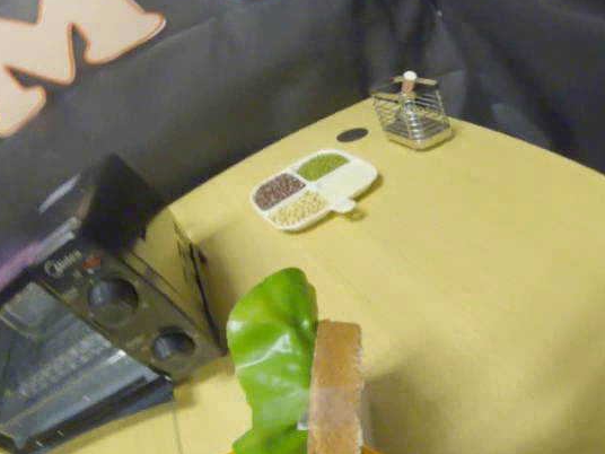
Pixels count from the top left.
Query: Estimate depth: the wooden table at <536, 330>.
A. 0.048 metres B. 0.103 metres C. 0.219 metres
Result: C. 0.219 metres
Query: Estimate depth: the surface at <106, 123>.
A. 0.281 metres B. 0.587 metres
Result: B. 0.587 metres
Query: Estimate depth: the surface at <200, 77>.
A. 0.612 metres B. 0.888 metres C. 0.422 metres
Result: A. 0.612 metres
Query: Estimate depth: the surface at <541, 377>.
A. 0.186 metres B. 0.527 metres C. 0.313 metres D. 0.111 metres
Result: A. 0.186 metres
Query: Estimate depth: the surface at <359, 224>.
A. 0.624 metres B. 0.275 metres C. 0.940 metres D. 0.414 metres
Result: D. 0.414 metres
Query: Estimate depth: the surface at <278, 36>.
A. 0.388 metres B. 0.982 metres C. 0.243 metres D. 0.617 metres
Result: D. 0.617 metres
